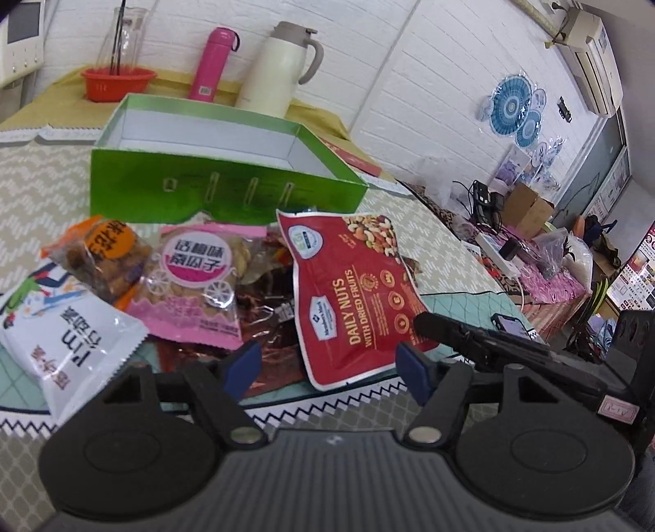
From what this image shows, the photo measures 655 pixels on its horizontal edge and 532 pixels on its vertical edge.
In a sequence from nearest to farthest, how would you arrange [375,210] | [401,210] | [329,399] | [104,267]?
[104,267], [329,399], [375,210], [401,210]

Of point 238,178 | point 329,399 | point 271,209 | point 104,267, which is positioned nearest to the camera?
point 104,267

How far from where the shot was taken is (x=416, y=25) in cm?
68.4

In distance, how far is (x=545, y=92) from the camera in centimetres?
105.2

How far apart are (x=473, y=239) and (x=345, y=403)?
87.3cm

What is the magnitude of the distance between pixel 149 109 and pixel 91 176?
0.684ft

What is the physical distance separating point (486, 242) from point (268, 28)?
89.1 cm

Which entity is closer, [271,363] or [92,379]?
[92,379]

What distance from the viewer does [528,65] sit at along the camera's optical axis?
0.907 metres

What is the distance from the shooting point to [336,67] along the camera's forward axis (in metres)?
0.725

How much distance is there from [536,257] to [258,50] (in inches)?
49.79

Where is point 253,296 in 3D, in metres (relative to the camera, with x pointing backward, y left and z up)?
(-0.204, 0.058, -0.016)

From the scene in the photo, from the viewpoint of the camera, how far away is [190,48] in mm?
526

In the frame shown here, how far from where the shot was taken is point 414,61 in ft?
2.558

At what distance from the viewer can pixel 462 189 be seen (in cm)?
108.5

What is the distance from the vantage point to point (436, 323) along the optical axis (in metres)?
0.211

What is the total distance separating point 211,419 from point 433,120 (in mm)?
1154

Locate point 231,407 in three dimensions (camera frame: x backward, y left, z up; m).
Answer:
(-0.068, 0.027, -0.034)

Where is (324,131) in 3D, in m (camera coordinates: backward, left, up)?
(-0.815, 0.037, 0.405)

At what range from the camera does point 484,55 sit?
830mm

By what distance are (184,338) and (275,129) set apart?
14.93 inches

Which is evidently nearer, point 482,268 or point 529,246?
point 482,268

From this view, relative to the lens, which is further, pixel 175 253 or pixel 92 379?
pixel 175 253
